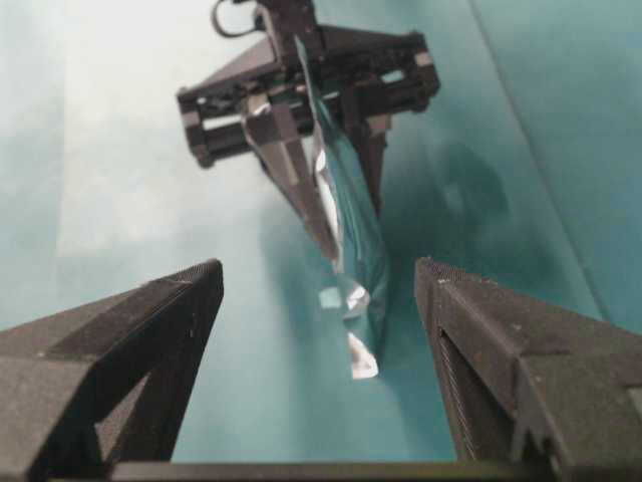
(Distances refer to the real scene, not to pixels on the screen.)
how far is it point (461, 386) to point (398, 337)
25.9 cm
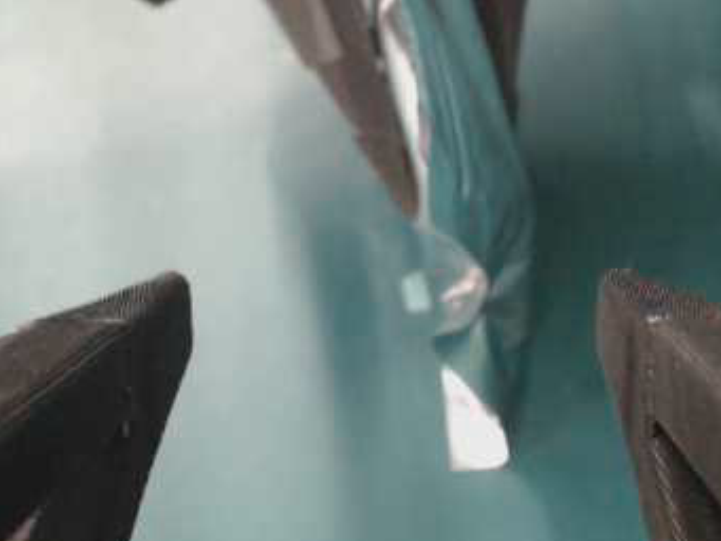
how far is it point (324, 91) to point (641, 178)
10.7 cm
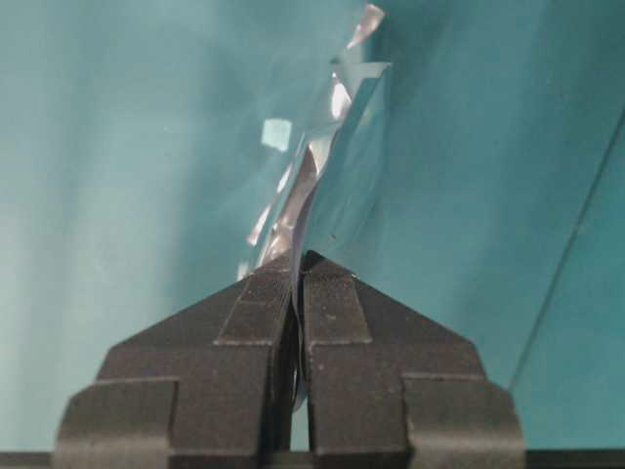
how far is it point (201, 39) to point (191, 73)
1.5 cm
